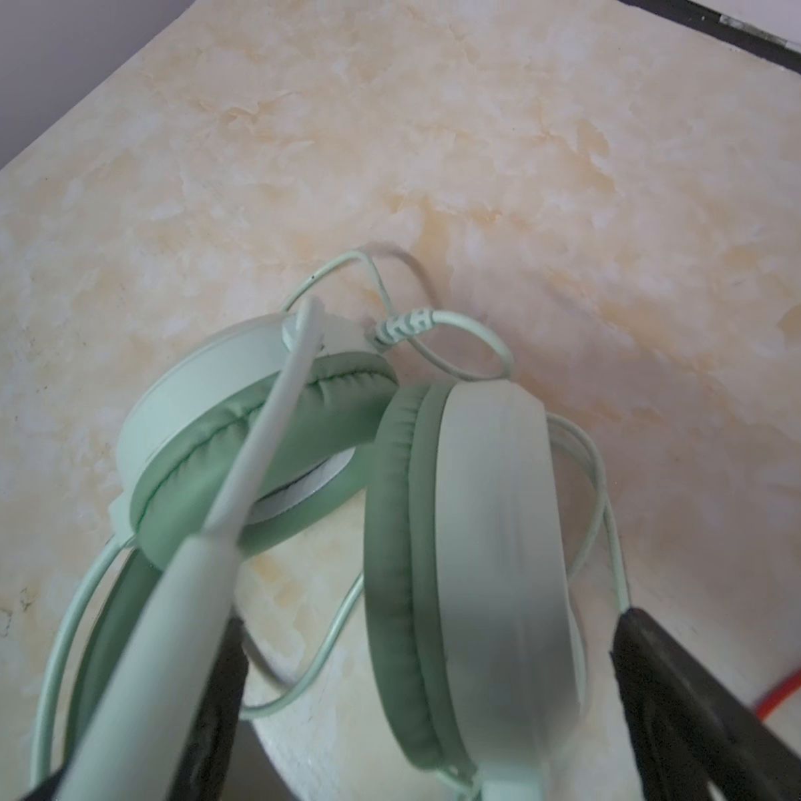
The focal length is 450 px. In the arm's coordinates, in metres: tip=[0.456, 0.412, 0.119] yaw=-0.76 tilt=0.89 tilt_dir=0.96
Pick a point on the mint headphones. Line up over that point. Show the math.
Mint headphones: at (444, 448)
Where the gripper would land: (424, 634)
Gap right in the image ≈ 0.005 m
Gap up in the image ≈ 0.038 m
Image right, in the arm's axes = (cos(yaw), sin(yaw)) = (cos(-0.76), sin(-0.76)) = (0.725, -0.689)
Image up, in the arm's axes = (-sin(yaw), cos(yaw)) = (0.689, 0.725)
Move = gap right * image right + gap up * image up = 0.005 * (0.725, -0.689) + 0.038 * (0.689, 0.725) = (0.030, 0.024) m
Target = tip + move = (0.456, 0.412) + (0.030, 0.024) = (0.486, 0.436) m
Distance to move = sqrt(0.030^2 + 0.024^2) = 0.038 m
Lined up before moving (within 0.02 m)? 0.038 >= 0.02, so no
